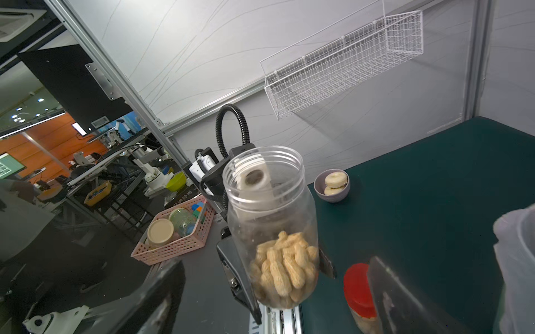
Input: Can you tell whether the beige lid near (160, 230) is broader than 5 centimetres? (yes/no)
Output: yes
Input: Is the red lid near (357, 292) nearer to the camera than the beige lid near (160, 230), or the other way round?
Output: the red lid
